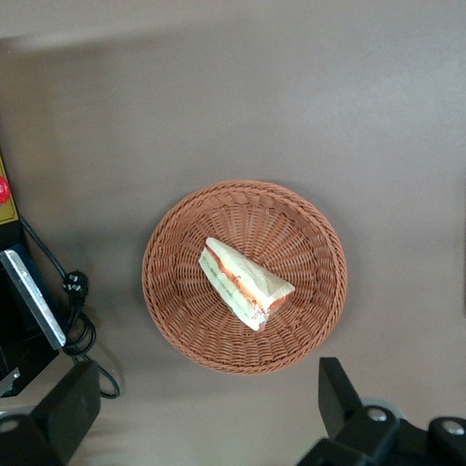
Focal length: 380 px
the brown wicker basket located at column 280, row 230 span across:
28.9 cm.
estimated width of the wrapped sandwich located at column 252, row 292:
6.7 cm.
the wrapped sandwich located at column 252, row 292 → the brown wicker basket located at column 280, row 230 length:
11.6 cm.
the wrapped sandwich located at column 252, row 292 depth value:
49.6 cm.
